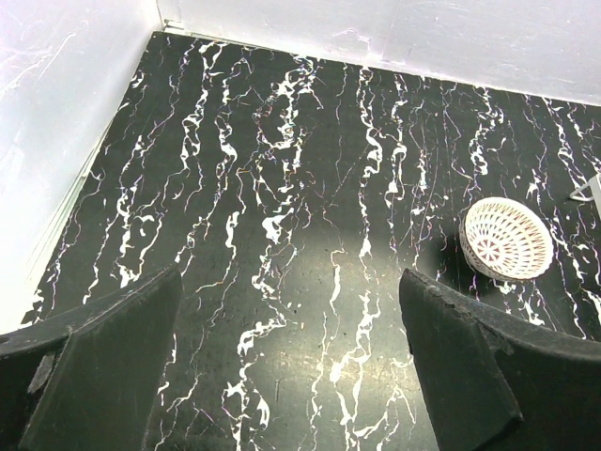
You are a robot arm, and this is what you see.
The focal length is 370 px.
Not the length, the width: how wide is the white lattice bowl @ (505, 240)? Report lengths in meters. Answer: about 0.116 meters
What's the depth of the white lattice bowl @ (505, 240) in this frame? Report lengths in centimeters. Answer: about 48.8 centimeters
